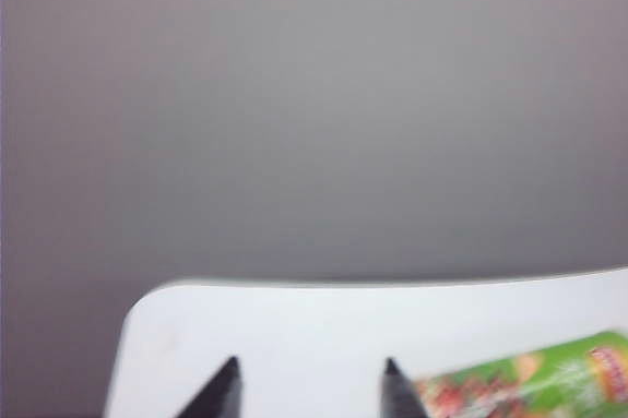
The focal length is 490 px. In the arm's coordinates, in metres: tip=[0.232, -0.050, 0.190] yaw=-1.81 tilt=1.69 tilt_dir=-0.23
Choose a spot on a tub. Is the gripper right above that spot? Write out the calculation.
Tub: at (546, 389)
Where the gripper would land: below the image
Gap right in the image ≈ 0.152 m
Gap up in the image ≈ 0.188 m
Image right, in the arm's axes = (cos(yaw), sin(yaw)) = (cos(-1.81), sin(-1.81)) = (-0.237, -0.972)
Image up, in the arm's axes = (-sin(yaw), cos(yaw)) = (0.972, -0.237)
Move = gap right × image right + gap up × image up = 0.152 × (-0.237, -0.972) + 0.188 × (0.972, -0.237) = (0.147, -0.192) m
Goal = tip + move = (0.232, -0.050) + (0.147, -0.192) = (0.379, -0.242) m
Length of the move = √(0.147² + (-0.192)²) = 0.242 m
Lined up (within 0.02 m)? 0.242 ≥ 0.02, so no
